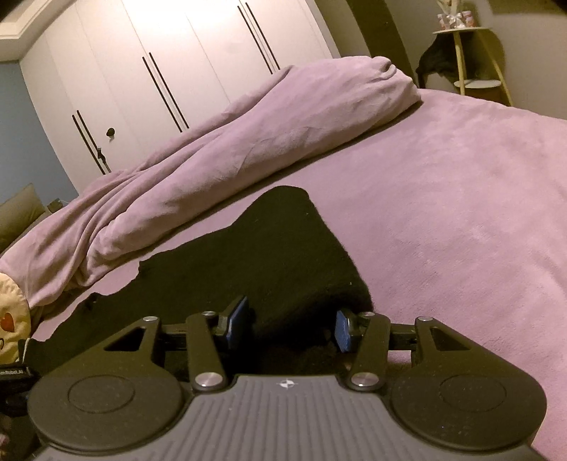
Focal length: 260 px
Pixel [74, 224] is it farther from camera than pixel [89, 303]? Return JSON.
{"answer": true}
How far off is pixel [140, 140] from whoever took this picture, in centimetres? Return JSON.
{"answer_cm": 174.2}
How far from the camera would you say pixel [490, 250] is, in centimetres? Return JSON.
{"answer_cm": 14.1}
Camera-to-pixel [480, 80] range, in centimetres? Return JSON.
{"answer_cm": 123.6}
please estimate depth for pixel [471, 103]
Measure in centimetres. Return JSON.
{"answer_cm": 37.2}
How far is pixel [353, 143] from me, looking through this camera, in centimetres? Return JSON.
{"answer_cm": 41.3}
